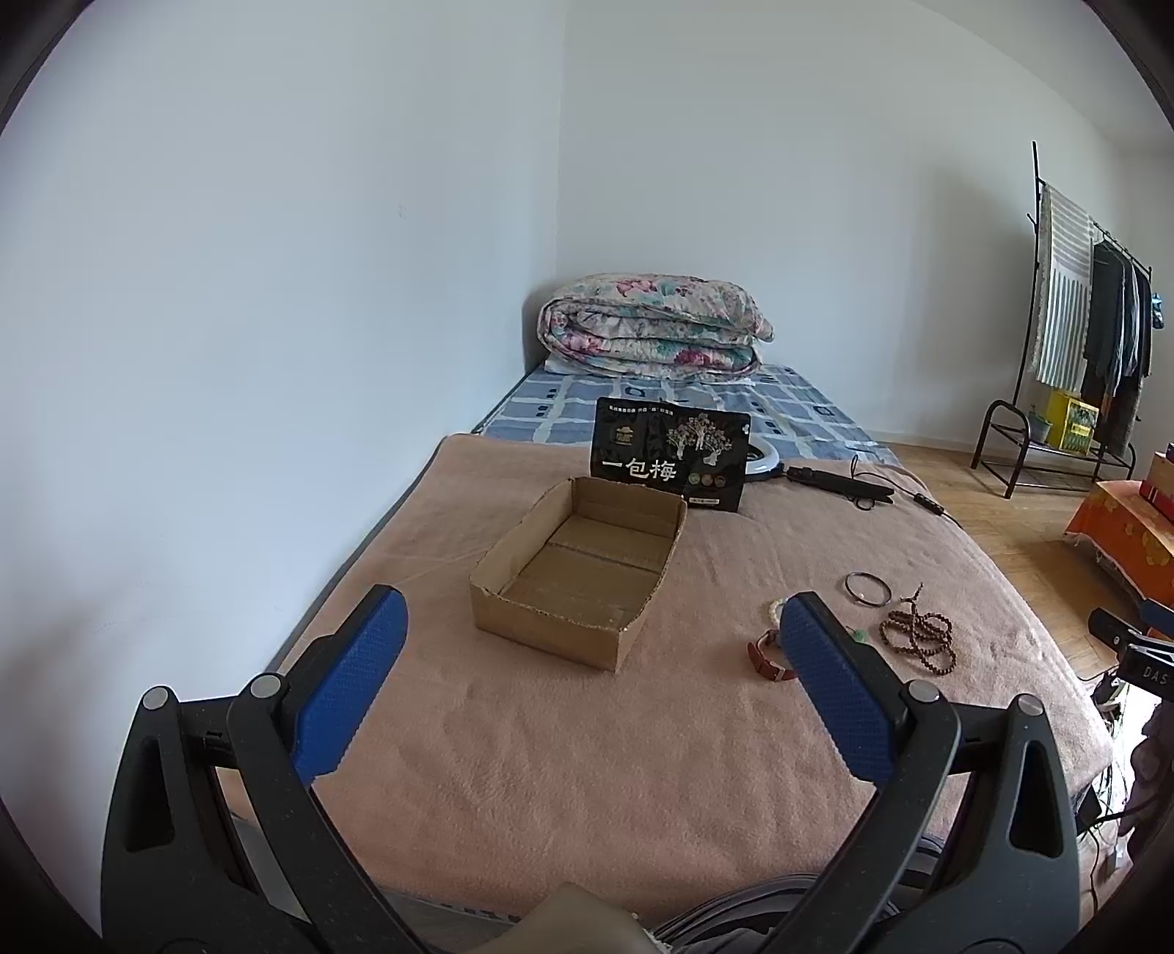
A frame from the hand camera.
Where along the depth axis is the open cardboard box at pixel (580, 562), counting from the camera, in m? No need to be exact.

About 0.54 metres from the camera.

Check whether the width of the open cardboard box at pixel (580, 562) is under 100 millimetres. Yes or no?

No.

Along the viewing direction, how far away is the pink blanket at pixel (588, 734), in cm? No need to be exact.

I'd say 33 centimetres.

